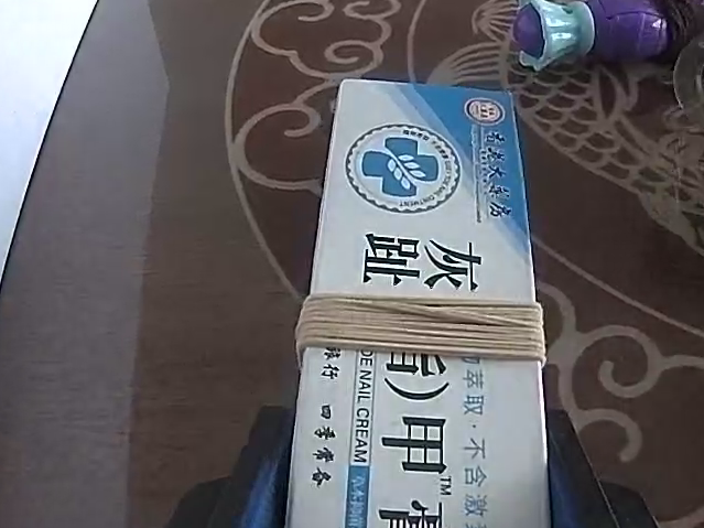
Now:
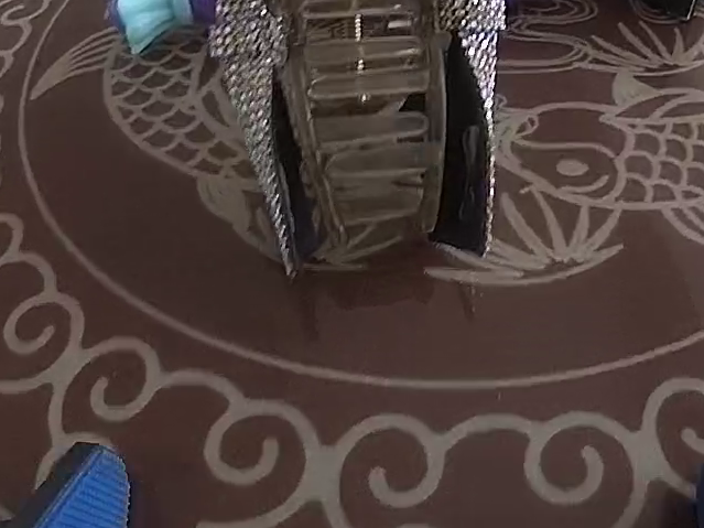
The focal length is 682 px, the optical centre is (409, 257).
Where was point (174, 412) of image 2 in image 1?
[678, 390]
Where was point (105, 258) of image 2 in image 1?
[576, 254]
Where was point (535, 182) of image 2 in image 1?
out of view
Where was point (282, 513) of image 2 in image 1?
out of view
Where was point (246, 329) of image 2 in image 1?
out of view
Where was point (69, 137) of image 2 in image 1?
hidden
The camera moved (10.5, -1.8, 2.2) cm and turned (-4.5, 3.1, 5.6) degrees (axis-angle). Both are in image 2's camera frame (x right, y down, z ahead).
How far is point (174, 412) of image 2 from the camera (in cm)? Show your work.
Match in image 1: (678, 390)
Lens distortion: too large to triangulate
Estimated depth ~ 13.0 cm
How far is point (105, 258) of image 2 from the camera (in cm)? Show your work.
Match in image 1: (576, 254)
Lens distortion: too large to triangulate
Estimated depth ~ 15.0 cm
